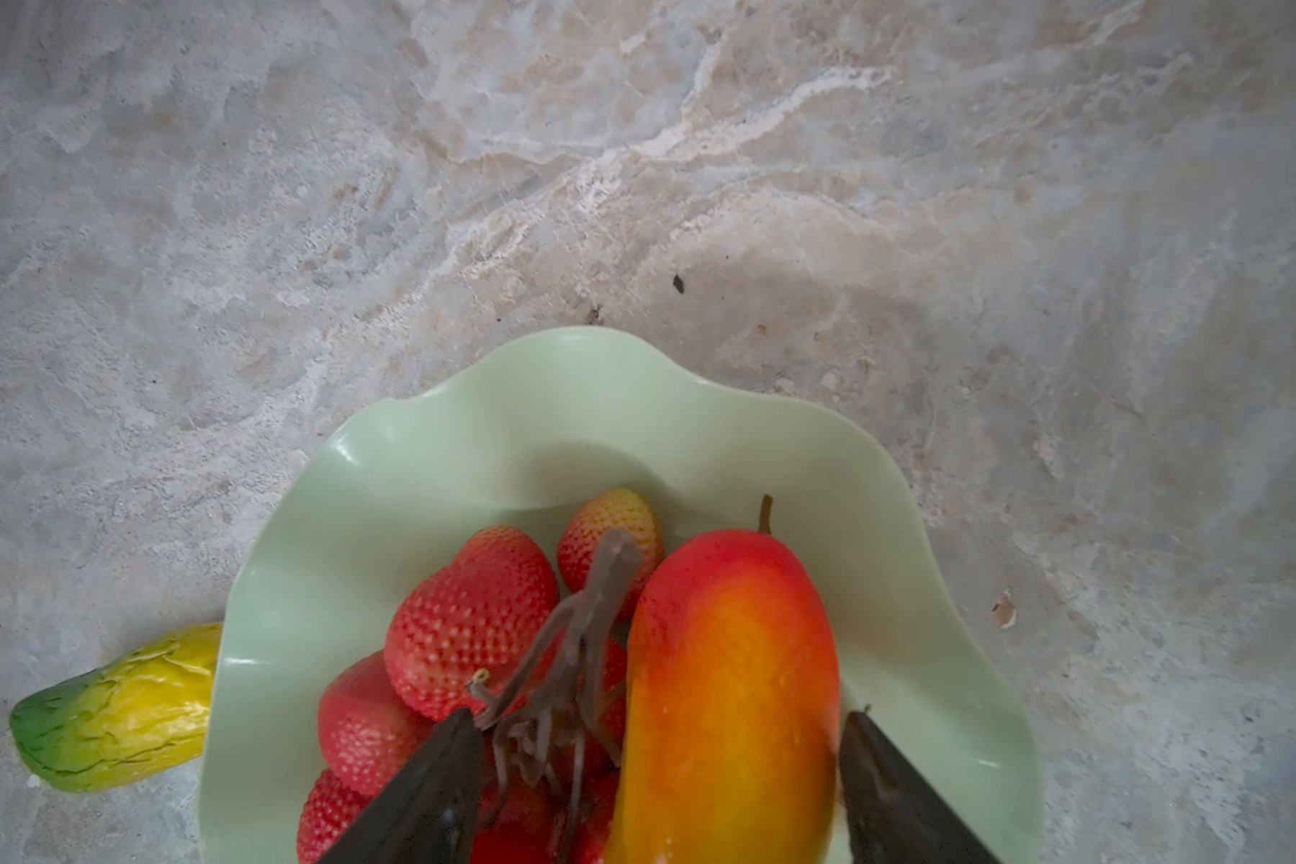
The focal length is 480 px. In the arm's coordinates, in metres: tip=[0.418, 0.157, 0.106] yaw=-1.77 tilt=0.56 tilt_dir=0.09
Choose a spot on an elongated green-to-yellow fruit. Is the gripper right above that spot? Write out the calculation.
Elongated green-to-yellow fruit: pixel (103, 730)
Where the gripper would land: (661, 741)
Error right in the picture ~ -0.218 m
Error up in the picture ~ -0.035 m (measured in the arm's xy plane; from this camera angle, the point appears above the landing spot)
Picture right, in the arm's axes = (cos(yaw), sin(yaw)) = (cos(-1.77), sin(-1.77)) = (-0.198, -0.980)
Picture up, in the arm's axes = (-sin(yaw), cos(yaw)) = (0.980, -0.198)
Move = error right * picture right + error up * picture up = -0.218 * (-0.198, -0.980) + (-0.035) * (0.980, -0.198) = (0.009, 0.221) m
Target = tip + move = (0.418, 0.157) + (0.009, 0.221) = (0.427, 0.378) m
Distance to move = sqrt(0.009**2 + 0.221**2) = 0.221 m
Lined up (within 0.02 m)? 0.221 >= 0.02, so no
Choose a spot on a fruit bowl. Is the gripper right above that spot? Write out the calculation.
Fruit bowl: pixel (573, 415)
Where the gripper would land: (661, 741)
Error right in the picture ~ -0.034 m
Error up in the picture ~ 0.067 m
Picture right, in the arm's axes = (cos(yaw), sin(yaw)) = (cos(-1.77), sin(-1.77)) = (-0.198, -0.980)
Picture up, in the arm's axes = (-sin(yaw), cos(yaw)) = (0.980, -0.198)
Move = error right * picture right + error up * picture up = -0.034 * (-0.198, -0.980) + 0.067 * (0.980, -0.198) = (0.072, 0.020) m
Target = tip + move = (0.418, 0.157) + (0.072, 0.020) = (0.490, 0.177) m
Distance to move = sqrt(0.072**2 + 0.020**2) = 0.075 m
Lined up (within 0.02 m)? 0.075 >= 0.02, so no
